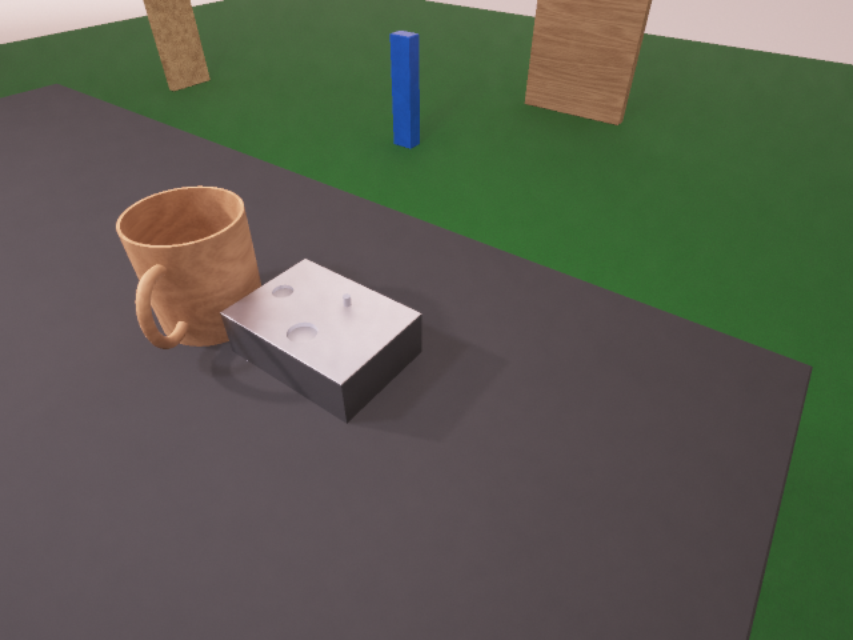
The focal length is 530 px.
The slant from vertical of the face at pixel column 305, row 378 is 0°.
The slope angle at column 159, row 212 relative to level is 89°.
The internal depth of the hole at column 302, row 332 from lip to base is 0.2 inches.
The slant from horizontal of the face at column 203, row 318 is 88°.
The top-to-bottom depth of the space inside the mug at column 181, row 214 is 3.9 inches.
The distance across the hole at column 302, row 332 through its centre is 1.0 inches.
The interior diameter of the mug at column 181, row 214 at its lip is 3.7 inches.
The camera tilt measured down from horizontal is 41°.
